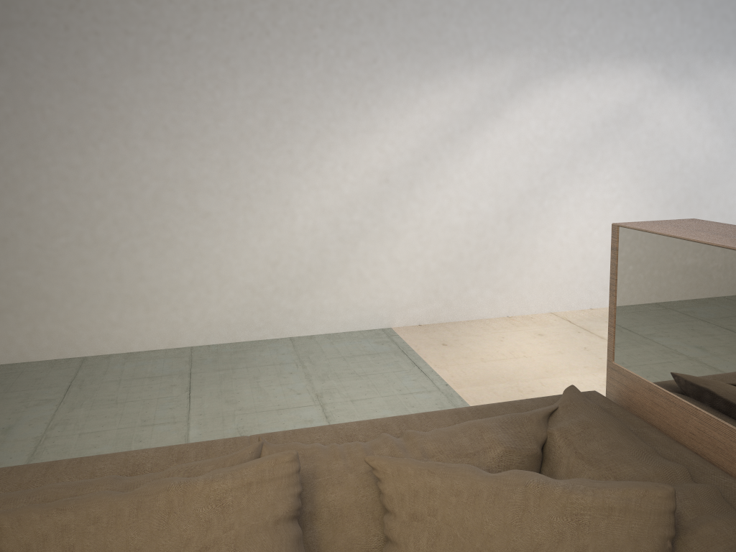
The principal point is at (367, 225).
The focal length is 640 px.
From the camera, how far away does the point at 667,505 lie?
88 centimetres

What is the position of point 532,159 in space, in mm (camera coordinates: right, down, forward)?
(1081, -440, 4184)

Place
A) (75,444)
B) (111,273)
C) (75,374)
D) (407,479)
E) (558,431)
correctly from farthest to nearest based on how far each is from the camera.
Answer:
(111,273)
(75,374)
(75,444)
(558,431)
(407,479)

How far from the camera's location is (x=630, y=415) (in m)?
1.33

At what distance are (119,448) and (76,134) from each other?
1780 mm

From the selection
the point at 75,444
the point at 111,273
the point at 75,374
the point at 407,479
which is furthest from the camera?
the point at 111,273

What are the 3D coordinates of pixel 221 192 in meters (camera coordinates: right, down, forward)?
(-0.85, -0.20, 3.71)

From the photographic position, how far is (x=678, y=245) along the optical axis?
49.1 inches

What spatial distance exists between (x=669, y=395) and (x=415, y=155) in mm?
2816

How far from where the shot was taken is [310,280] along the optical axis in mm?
3912

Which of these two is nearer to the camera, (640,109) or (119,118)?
(119,118)

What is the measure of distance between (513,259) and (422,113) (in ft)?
3.79

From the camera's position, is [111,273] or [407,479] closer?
[407,479]

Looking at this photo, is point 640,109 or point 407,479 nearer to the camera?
point 407,479

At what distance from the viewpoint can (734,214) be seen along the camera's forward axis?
15.2ft

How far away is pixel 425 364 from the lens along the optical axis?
3408 mm

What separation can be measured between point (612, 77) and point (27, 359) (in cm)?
400

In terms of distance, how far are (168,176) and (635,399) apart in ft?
9.51

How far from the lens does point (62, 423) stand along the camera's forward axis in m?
2.77

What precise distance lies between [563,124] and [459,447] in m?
3.42

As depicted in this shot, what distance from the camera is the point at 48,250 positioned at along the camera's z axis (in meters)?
3.52

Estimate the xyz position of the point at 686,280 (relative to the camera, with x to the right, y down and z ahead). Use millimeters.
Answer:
(618, 106, 1234)

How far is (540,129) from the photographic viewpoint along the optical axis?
4.17 meters
